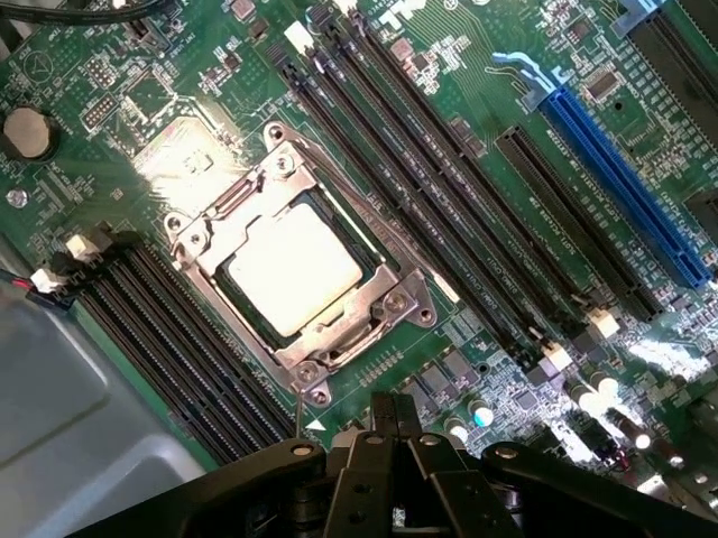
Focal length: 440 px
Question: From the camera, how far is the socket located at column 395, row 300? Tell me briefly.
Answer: Maybe 6.8 inches.

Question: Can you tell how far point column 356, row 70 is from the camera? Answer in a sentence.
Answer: I'd say 6.6 inches.

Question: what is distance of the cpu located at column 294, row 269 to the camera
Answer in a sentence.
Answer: Its depth is about 6.8 inches.

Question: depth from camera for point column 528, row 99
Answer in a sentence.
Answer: That's 6.4 inches.

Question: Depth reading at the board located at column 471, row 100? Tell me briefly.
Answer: Somewhere near 6.6 inches.

